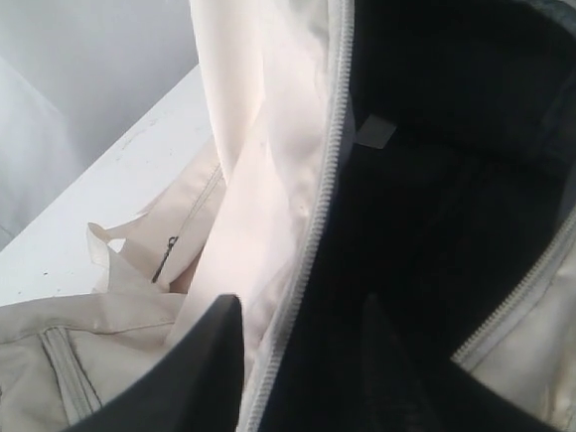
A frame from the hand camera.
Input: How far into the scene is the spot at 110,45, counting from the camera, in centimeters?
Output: That's 72.2 cm.
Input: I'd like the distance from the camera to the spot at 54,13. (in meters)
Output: It's about 0.656 m away.
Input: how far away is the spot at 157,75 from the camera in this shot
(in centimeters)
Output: Looks like 79.3 cm.
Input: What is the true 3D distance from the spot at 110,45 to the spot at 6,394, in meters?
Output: Approximately 0.579 m.
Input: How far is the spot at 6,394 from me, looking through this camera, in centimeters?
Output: 27.4 cm, roughly.
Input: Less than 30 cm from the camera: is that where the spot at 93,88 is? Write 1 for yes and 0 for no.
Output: 0
